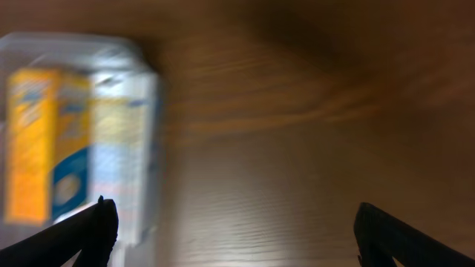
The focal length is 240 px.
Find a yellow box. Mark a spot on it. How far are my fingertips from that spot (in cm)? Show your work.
Where the fingertips would meet: pixel (234, 220), depth ≈ 9.5 cm
Yellow box: pixel (50, 92), depth ≈ 22.0 cm
Forward = object depth - fingertip depth = 22.0 - 9.5 = 12.5 cm
Right of the fingertips ≈ -17.1 cm
Down from the fingertips ≈ -7.2 cm
Straight-line distance = sqrt(forward^2 + right^2 + down^2) = sqrt(12.5^2 + (-17.1)^2 + (-7.2)^2) = 22.4 cm
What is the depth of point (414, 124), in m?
0.276
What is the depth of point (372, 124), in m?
0.280
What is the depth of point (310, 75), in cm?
28.5
